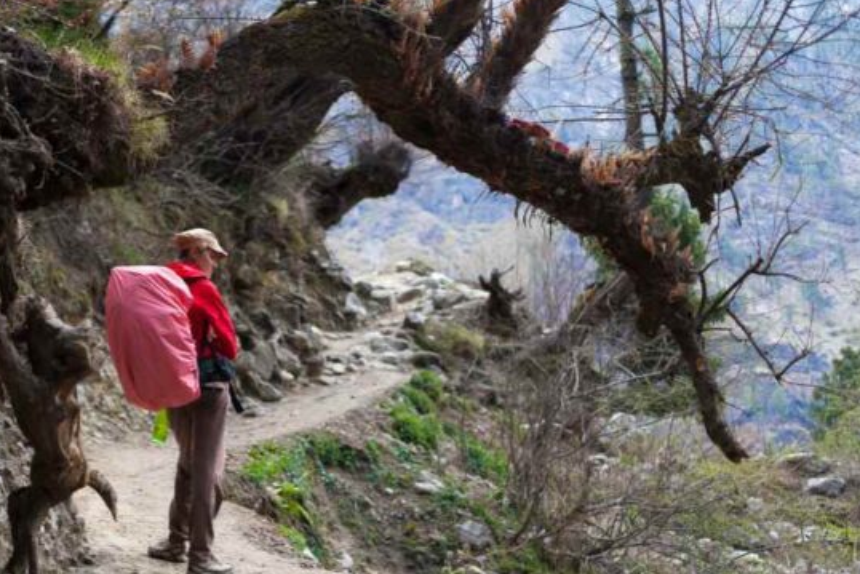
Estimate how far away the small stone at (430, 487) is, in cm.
1327.3
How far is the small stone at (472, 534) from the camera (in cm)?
1210.2
